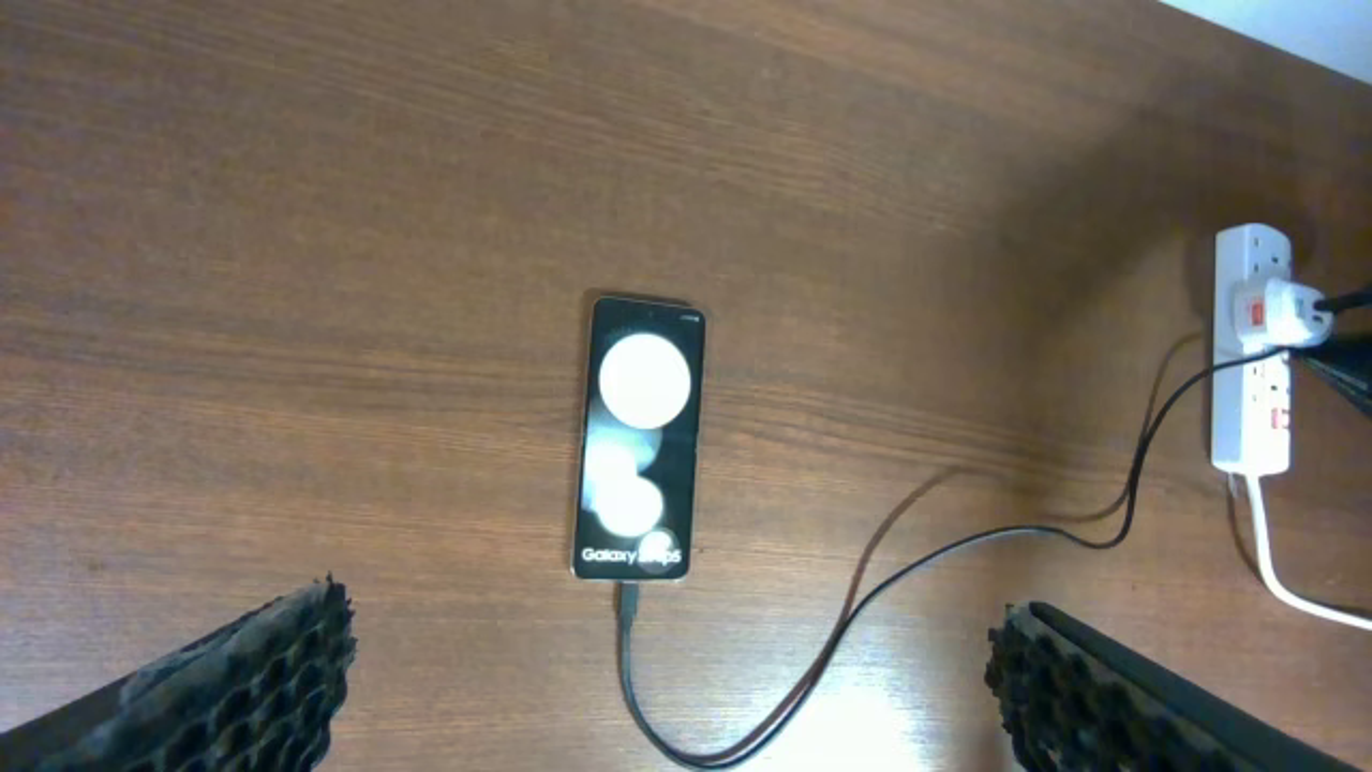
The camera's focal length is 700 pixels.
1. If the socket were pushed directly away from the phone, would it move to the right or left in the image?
right
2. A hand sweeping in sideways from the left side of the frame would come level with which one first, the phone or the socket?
the phone
